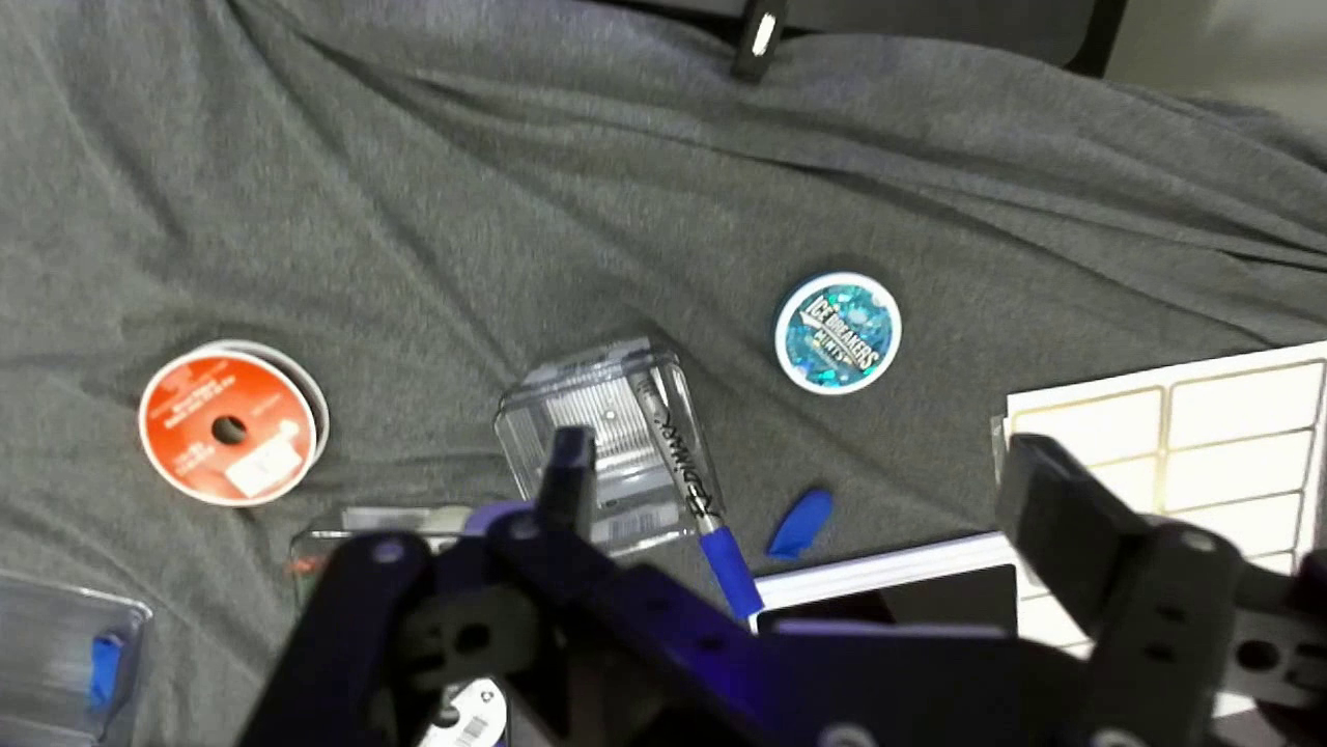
[INFO] the spool at (232, 408) est. width: 103 mm
